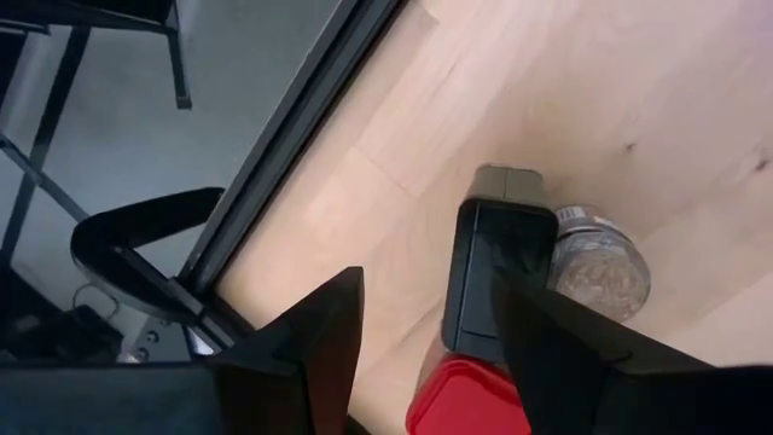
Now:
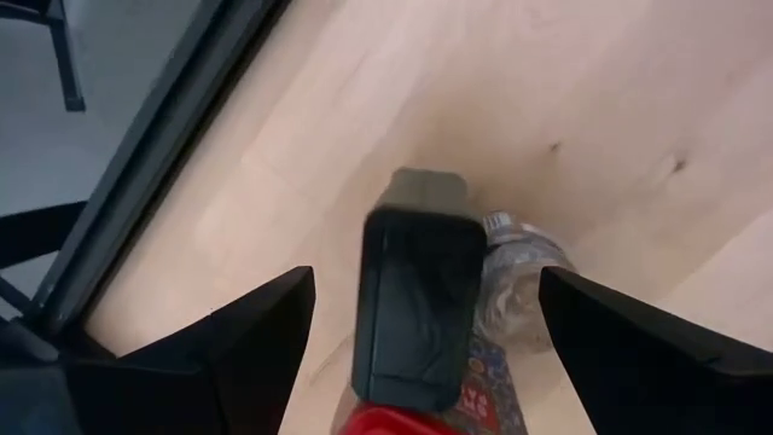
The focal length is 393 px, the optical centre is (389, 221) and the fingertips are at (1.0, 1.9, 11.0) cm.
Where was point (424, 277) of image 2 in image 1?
[506, 256]
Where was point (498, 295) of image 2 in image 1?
[568, 274]
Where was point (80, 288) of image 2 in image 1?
[219, 256]
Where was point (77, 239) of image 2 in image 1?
[220, 217]
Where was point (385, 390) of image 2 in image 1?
[469, 345]
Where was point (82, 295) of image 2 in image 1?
[219, 263]
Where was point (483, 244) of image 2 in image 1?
[555, 233]
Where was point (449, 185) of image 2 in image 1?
[528, 180]
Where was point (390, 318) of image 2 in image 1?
[476, 286]
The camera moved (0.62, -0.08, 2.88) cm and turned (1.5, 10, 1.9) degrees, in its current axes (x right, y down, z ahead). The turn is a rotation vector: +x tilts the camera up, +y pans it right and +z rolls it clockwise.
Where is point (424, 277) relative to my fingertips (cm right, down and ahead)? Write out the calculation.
Same point in image 1: (506, 256)
Lens distortion: small
Without the rotation = (506, 256) rotated by (-1.5, -10, -1.9) degrees = (436, 262)
Parallax in y = 262 - 277 = -15 px
Pixels from centre = 262 - 221 = 41 px
Depth = (focal length * move down - pixels from centre * move ahead) / parallax = (393 * (-0.08) - 41 * 2.88) / (-15) = (-31.44 - 118.08) / (-15) = -149.52 / (-15) = 10.0 cm
Right of the camera = (x - centre x) * depth / focal length = (424 - 389) * 10.0 / 393 = 0.9 cm
Down from the camera = (y - centre y) * depth / focal length = (277 - 221) * 10.0 / 393 = 1.4 cm
From the fingertips = (right, down, depth) - fingertips = (0.9, 1.4, 10.0) - (1.0, 1.9, 11.0) = (-0.1, -0.5, -1.0) cm
Between the fingers? yes
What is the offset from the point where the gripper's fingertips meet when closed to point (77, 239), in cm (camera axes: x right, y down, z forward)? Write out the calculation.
Same point in image 1: (220, 217)
Lens distortion: small
Without the rotation = (220, 217) rotated by (-1.5, -10, -1.9) degrees = (131, 235)
Parallax in x = 131 - 77 = 54 px
Pixels from centre = 131 - 389 = -258 px
Depth = (focal length * move right - pixels from centre * move ahead) / parallax = (393 * 0.62 - (-258) * 2.88) / 54 = (243.66 - (-743.04)) / 54 = 986.7 / 54 = 18.3 cm
Right of the camera ≈ -14.8 cm
Down from the camera ≈ 0.9 cm
From the fingertips = (right, down, depth) - fingertips = (-14.8, 0.9, 18.3) - (1.0, 1.9, 11.0) = (-15.8, -1.0, 7.3) cm
Between the fingers? no
